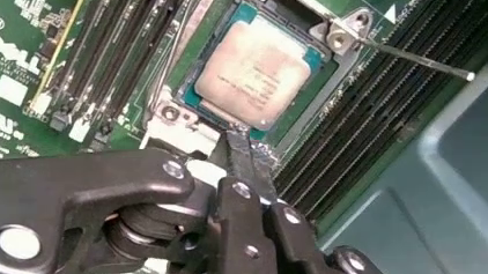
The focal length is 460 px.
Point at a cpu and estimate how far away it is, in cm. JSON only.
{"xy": [254, 75], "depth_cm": 21.0}
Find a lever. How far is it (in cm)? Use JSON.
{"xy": [428, 63], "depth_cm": 15.9}
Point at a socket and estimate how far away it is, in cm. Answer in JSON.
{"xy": [212, 45], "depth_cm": 20.8}
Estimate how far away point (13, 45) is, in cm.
21.1
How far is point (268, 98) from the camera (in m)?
0.22
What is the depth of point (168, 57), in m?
0.21
